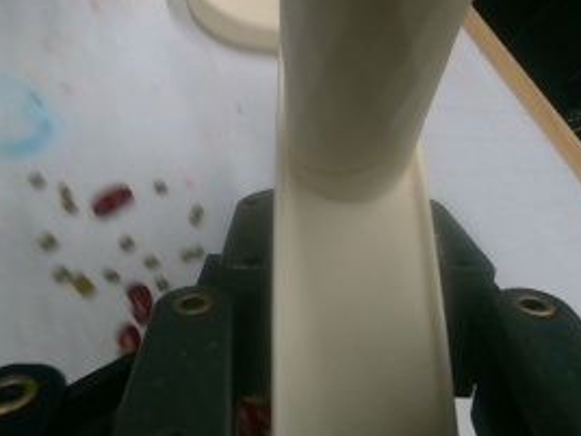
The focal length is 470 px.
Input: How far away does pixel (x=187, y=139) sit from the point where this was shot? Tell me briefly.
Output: Around 22.7 cm.
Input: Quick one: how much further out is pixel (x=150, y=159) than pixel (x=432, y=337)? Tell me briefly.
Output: I'd say 13.8 cm.
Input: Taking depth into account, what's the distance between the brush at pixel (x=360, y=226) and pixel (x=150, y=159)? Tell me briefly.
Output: Close to 15.0 cm.
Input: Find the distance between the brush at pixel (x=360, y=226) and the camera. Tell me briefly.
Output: Looks like 8.5 cm.
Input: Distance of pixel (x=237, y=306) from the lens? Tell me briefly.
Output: Estimated at 8.0 cm.
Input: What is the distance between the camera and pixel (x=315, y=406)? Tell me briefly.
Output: 7.0 cm or so.
